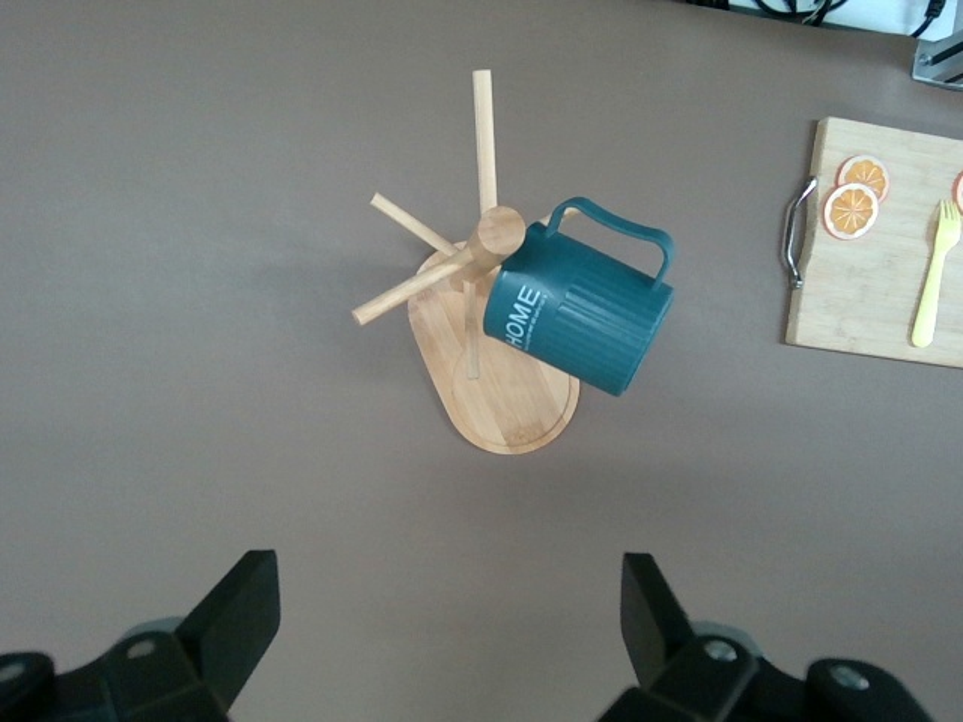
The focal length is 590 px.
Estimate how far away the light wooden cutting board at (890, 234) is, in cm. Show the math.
Physical span ≈ 23.9 cm
Endpoints: (873, 355), (905, 131)
Span in pixels = sqrt((905 - 873)^2 + (355 - 131)^2) = 226 px
Distance = focal length * physical span / span in pixels = 590 * 23.9 / 226 = 62.4 cm
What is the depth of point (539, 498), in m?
0.604
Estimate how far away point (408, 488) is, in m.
0.587
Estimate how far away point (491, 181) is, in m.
0.323
